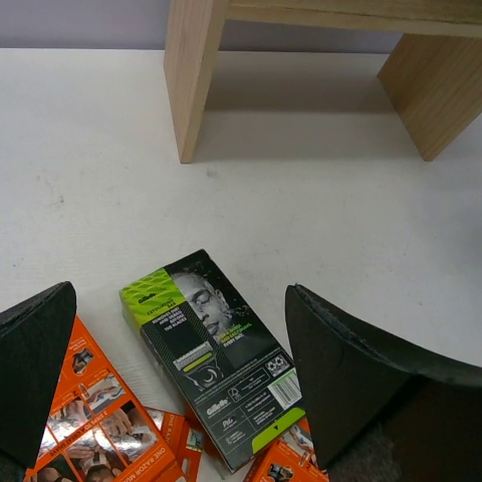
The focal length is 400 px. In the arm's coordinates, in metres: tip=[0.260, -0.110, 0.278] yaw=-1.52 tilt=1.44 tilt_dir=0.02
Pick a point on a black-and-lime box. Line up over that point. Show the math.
Black-and-lime box: at (231, 371)
Going straight down, the gripper lands at: (144, 406)
Offset right in the image ~ 0.068 m
Offset up in the image ~ 0.020 m
Image right, in the arm's axes = (cos(yaw), sin(yaw)) = (cos(-1.52), sin(-1.52)) = (0.051, -0.999)
Image up, in the arm's axes = (-sin(yaw), cos(yaw)) = (0.999, 0.051)
Move = offset right * image right + offset up * image up = 0.068 * (0.051, -0.999) + 0.020 * (0.999, 0.051) = (0.023, -0.067) m
New position = tip + move = (0.260, -0.110) + (0.023, -0.067) = (0.283, -0.177) m
Distance to move = sqrt(0.023**2 + (-0.067)**2) = 0.071 m
Lined up before moving (within 0.02 m)? 0.071 >= 0.02, so no
